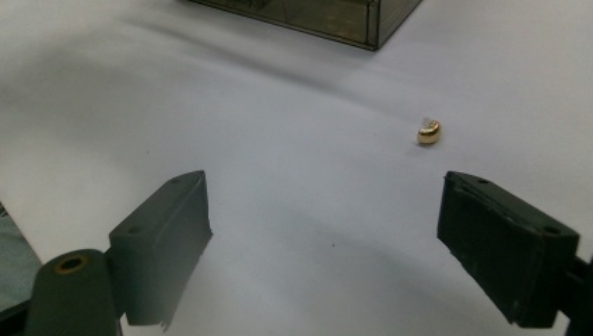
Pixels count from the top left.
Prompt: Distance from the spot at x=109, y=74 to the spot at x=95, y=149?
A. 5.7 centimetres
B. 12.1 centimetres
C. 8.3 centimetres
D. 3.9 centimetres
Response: C

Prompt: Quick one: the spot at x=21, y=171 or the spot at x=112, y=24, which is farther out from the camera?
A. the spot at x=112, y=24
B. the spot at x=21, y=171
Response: A

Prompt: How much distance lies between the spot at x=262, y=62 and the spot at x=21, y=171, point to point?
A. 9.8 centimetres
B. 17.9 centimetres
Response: B

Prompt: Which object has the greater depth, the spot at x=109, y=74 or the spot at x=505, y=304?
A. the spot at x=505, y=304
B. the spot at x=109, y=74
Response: B

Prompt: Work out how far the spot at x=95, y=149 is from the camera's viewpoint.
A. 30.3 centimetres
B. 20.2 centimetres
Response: B

